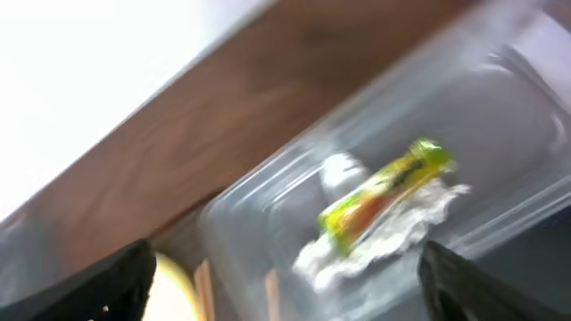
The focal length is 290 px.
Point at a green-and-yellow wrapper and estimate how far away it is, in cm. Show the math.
Position in the image: (355, 213)
Endpoints: (331, 236), (436, 143)
Size in the image = sqrt((436 - 331)^2 + (236 - 143)^2) = 140 px
Actual size: about 13.5 cm
Distance = focal length * actual size / size in the image = 290 * 13.5 / 140 = 28.0 cm
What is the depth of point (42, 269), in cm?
41.4
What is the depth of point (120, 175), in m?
0.42
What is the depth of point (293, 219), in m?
0.32
